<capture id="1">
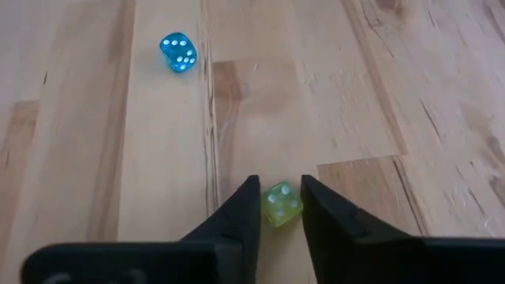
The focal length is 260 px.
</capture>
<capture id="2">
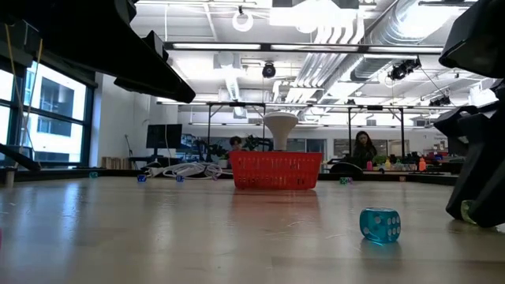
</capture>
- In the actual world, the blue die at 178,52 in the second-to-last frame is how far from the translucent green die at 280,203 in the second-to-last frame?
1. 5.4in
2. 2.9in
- 2.
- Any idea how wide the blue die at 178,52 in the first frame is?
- 0.5in.
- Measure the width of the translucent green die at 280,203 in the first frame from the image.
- 0.6in.
